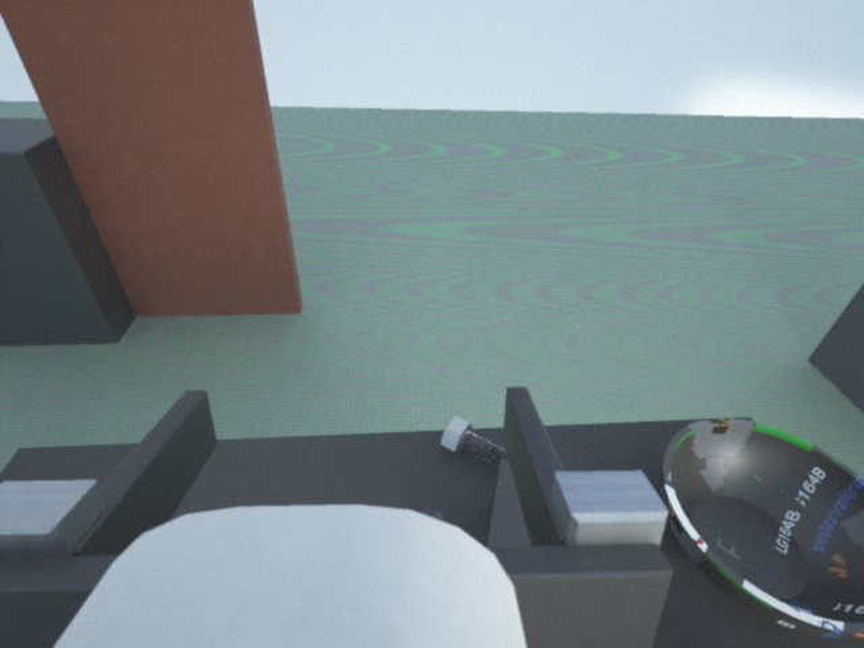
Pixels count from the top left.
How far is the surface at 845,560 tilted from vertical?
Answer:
41 degrees
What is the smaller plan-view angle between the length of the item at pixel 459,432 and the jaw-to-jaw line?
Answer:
34 degrees
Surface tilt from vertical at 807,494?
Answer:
36 degrees
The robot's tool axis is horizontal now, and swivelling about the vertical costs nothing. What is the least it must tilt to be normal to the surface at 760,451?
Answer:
26 degrees
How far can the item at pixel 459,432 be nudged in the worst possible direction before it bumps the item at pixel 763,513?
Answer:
0.097 meters
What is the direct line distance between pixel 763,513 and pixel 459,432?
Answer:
0.226 meters
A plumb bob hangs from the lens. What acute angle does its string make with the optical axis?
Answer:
52 degrees
